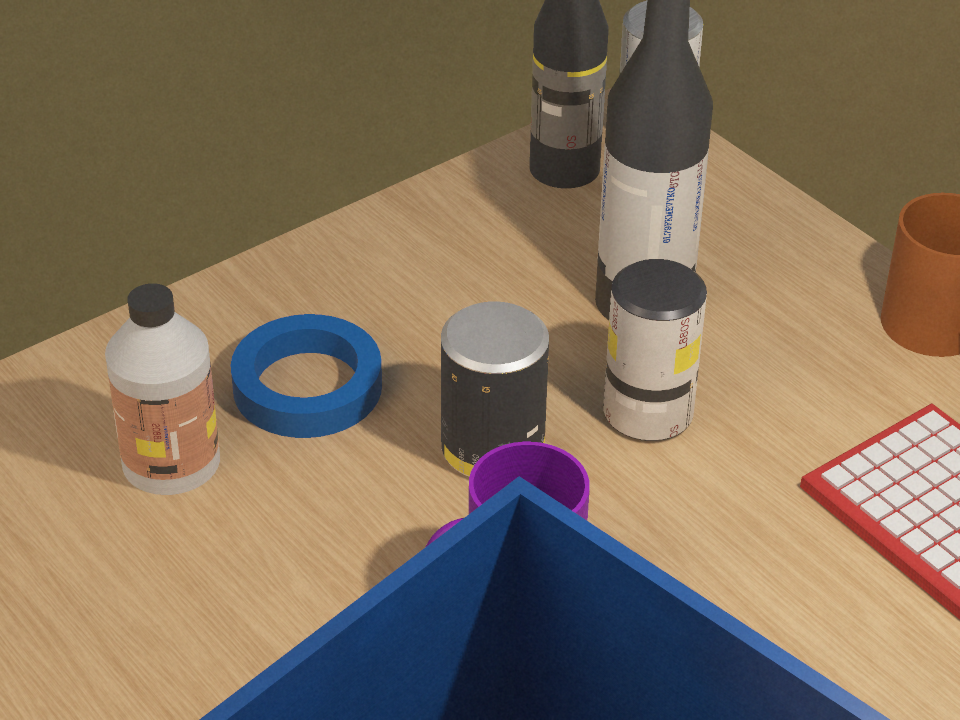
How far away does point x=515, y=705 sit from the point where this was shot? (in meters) 1.21m or so.
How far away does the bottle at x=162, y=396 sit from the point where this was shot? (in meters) 1.33m or so.
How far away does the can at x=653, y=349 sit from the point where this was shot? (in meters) 1.38m or so.
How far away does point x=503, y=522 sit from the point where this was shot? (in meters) 1.09m or so.
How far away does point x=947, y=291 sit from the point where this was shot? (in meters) 1.47m or so.
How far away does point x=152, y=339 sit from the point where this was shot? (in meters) 1.32m or so.
